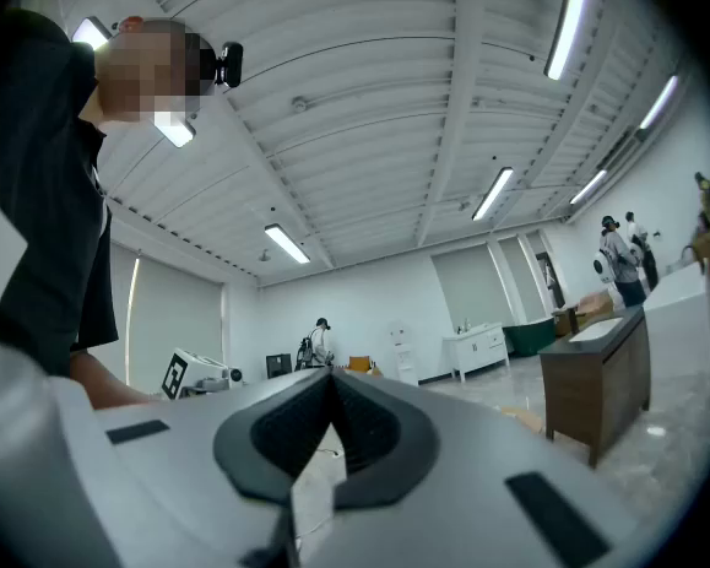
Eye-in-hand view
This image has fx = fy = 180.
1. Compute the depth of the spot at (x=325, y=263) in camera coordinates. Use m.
~3.64m
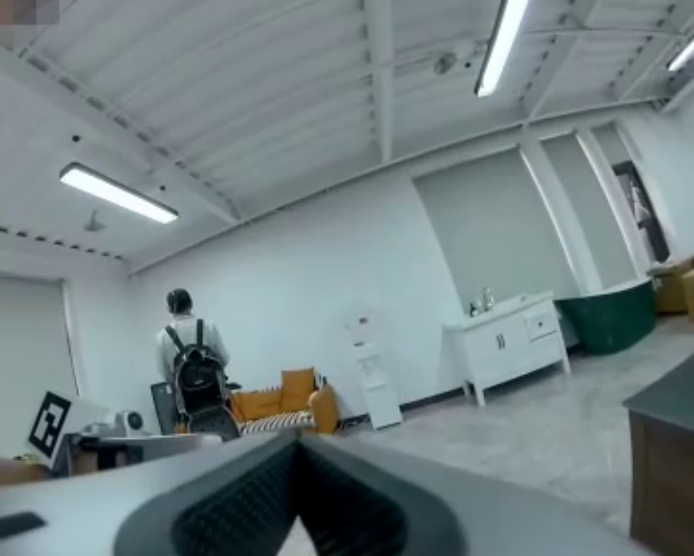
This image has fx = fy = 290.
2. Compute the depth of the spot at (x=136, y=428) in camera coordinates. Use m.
~0.21m
